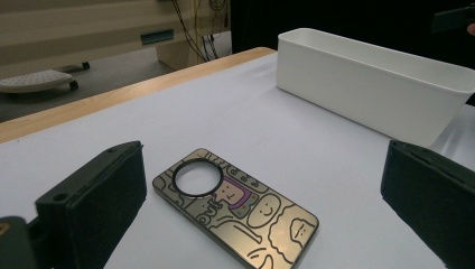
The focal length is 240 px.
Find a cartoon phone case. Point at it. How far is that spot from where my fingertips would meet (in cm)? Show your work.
Where the fingertips would meet: at (258, 150), depth ~ 11.4 cm
Cartoon phone case: at (252, 221), depth ~ 22.6 cm
Ahead = object depth - fingertip depth = 22.6 - 11.4 = 11.2 cm
Right of the fingertips ~ 0.4 cm
Down from the fingertips ~ 7.3 cm
Total distance = sqrt(ahead**2 + right**2 + down**2) = sqrt(11.2**2 + 0.4**2 + 7.3**2) = 13.4 cm
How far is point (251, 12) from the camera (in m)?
1.268
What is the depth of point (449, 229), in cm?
6.6
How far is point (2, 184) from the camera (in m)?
0.264
